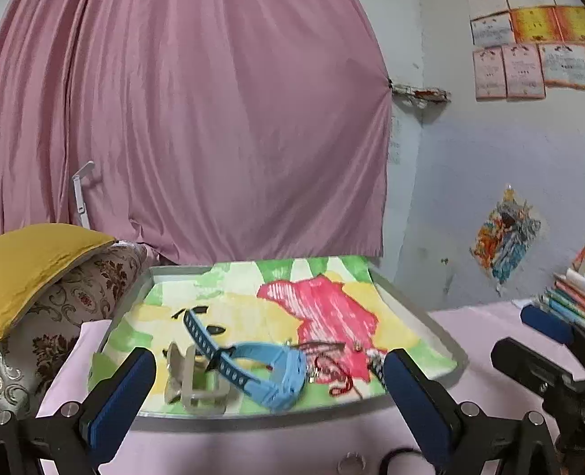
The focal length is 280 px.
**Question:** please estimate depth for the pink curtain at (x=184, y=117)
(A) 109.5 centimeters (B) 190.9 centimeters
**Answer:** (A)

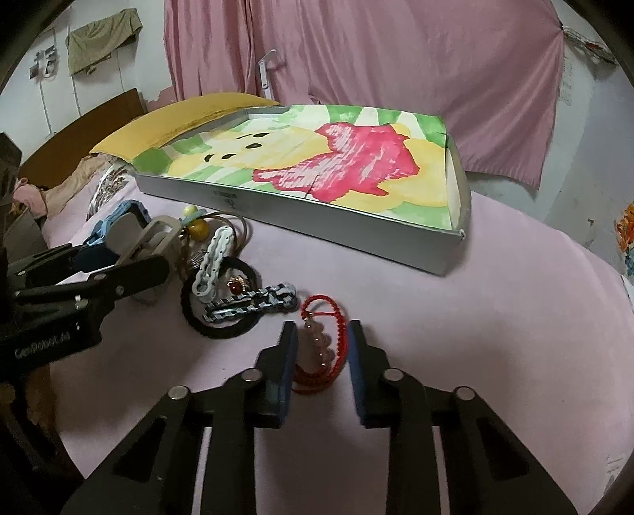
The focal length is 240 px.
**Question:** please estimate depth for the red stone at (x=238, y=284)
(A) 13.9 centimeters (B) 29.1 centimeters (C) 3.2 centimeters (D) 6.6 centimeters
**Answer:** (A)

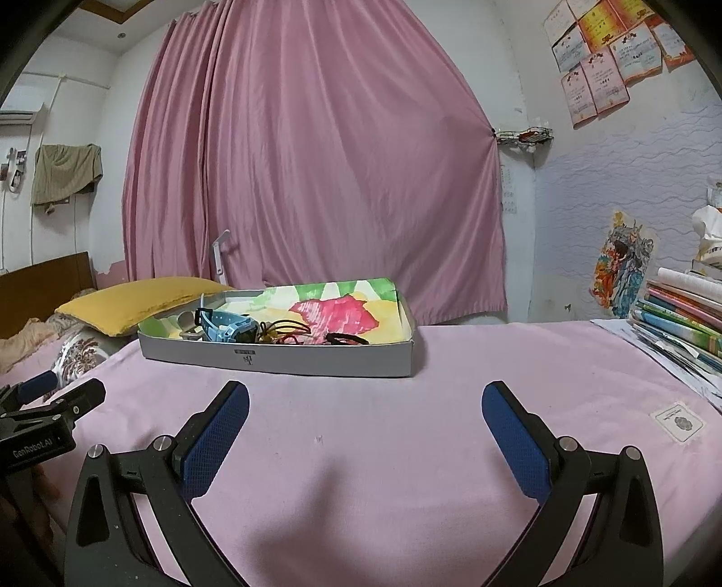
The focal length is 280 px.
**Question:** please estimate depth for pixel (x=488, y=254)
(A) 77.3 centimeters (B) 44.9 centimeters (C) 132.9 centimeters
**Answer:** (C)

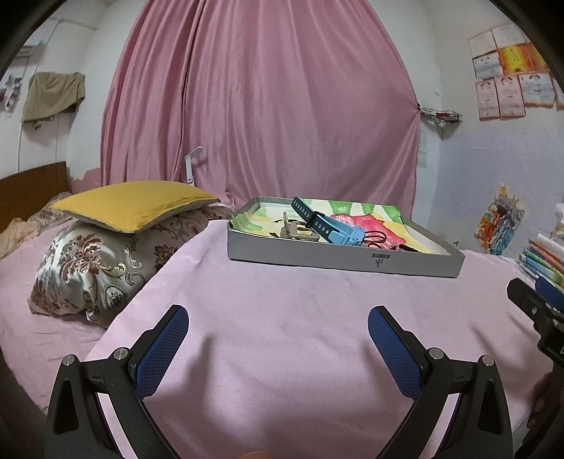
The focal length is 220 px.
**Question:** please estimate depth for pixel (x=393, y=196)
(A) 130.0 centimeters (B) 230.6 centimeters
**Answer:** (A)

